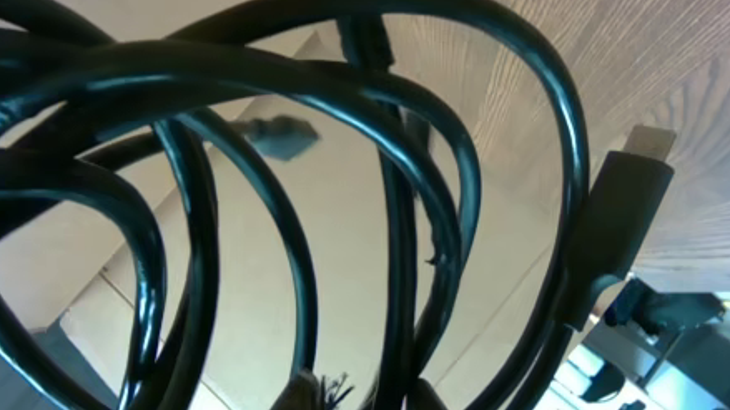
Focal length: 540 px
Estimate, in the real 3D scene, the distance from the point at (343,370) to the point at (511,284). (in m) 0.358 meters
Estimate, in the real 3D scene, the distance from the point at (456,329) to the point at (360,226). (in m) 0.269 meters
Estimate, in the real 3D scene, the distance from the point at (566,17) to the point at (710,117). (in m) 0.145 meters
